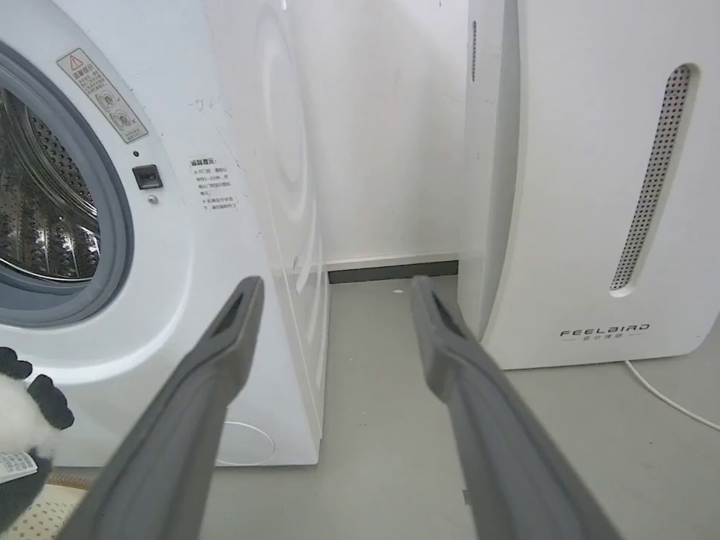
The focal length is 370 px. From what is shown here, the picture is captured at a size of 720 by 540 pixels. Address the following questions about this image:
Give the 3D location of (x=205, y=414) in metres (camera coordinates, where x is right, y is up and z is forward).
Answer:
(-0.030, -0.028, 0.069)

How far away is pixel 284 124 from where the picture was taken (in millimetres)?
512

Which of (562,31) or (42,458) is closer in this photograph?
(42,458)

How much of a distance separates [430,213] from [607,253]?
411 mm

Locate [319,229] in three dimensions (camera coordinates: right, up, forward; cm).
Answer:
(-9.4, 9.5, 84.6)

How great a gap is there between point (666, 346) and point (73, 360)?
931 millimetres

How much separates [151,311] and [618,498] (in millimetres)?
658

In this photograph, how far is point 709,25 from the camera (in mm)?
389

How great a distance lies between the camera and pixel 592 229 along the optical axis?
52.0cm

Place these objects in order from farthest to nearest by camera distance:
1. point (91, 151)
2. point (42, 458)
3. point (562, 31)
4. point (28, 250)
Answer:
point (28, 250), point (562, 31), point (91, 151), point (42, 458)

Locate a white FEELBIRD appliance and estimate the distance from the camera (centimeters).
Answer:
[601,188], 48.6 centimeters

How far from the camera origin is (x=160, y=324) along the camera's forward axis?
41.9 cm

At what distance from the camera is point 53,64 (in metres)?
0.275

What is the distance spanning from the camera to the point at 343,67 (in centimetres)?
72.3

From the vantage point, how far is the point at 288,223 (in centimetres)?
47.6

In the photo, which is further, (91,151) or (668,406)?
(668,406)

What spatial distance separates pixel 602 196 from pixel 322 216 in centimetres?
57.2

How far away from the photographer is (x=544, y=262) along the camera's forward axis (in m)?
0.552
